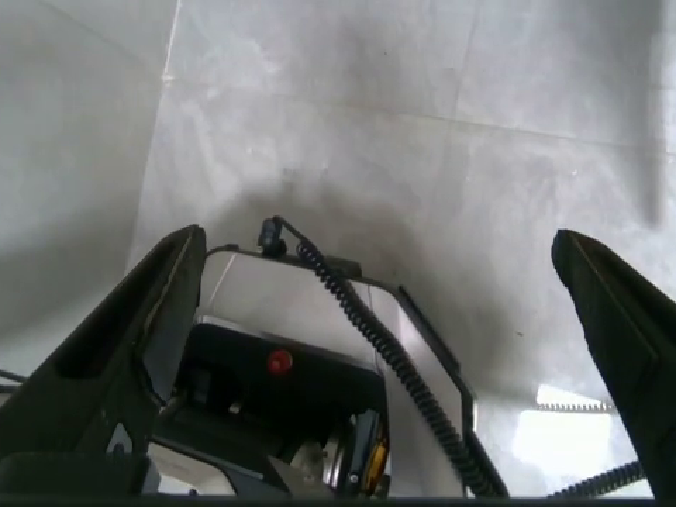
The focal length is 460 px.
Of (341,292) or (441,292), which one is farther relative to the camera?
(441,292)

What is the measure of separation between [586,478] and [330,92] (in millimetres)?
724

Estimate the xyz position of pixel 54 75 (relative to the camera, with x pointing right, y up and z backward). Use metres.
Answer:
(-0.419, 0.264, -0.684)

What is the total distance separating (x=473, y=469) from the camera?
0.49m

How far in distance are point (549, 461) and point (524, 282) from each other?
280 mm

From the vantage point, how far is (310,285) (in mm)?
534

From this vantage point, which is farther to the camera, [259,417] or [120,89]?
[120,89]

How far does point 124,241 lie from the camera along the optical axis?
0.89 m

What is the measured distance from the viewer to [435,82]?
70.8cm

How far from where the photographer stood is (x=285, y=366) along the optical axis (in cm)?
54.6

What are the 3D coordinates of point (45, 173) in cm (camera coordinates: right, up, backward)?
(-44.9, 12.3, -71.3)

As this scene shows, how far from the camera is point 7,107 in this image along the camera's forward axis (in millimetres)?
637

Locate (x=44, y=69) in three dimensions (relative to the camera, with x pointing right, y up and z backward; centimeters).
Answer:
(-42.3, 26.5, -66.7)

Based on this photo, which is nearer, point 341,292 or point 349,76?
point 341,292

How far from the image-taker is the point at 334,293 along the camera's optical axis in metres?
0.52

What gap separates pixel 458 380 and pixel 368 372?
0.327 ft

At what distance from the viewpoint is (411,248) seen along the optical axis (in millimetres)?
745

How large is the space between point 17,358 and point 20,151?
1.062 ft

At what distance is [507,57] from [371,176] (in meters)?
0.27

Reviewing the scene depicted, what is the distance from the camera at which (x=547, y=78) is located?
0.66 meters

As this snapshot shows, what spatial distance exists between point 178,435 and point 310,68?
603mm
